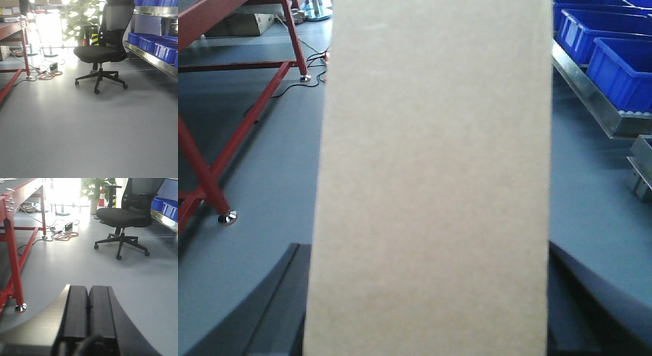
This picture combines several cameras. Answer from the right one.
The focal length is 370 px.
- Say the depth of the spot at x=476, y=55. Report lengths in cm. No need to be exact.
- 8 centimeters.
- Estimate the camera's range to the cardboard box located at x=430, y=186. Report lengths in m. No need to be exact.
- 0.08 meters.
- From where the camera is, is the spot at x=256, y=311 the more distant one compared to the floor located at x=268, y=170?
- Nope.
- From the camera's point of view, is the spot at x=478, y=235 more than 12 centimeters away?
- Nope.
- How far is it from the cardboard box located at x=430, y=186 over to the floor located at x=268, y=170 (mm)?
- 1536 millimeters.
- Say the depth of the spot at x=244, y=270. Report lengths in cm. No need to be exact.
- 111 centimeters.
